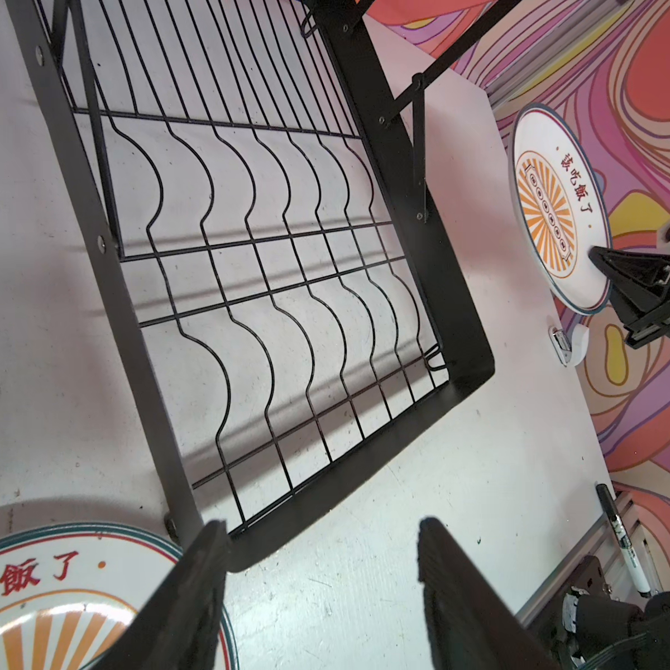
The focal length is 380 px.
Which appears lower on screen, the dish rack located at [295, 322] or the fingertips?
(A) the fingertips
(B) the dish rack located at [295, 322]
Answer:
A
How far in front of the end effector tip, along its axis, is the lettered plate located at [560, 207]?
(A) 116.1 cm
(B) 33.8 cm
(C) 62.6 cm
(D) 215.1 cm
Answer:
B
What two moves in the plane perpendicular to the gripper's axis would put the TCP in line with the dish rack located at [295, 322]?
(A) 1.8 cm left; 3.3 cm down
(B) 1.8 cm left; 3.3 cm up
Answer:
A
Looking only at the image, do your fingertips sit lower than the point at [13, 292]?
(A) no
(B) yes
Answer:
B
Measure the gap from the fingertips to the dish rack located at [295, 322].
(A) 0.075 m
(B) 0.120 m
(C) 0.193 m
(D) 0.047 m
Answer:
C
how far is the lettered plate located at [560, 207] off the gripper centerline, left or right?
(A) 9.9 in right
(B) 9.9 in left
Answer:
A
